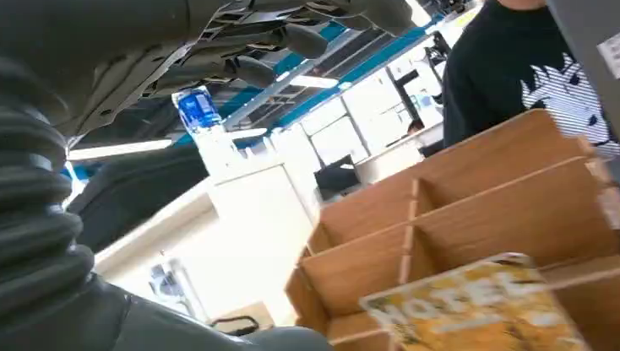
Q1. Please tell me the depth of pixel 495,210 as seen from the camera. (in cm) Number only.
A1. 19

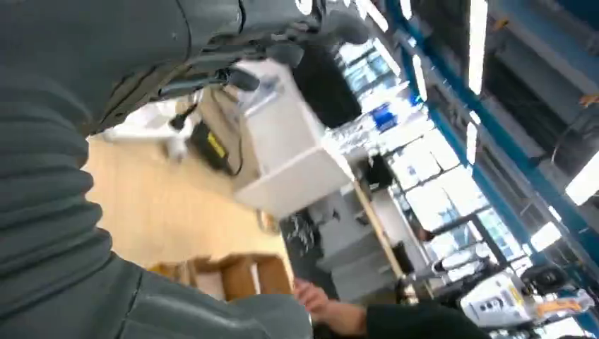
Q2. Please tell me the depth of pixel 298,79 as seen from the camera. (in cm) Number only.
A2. 74

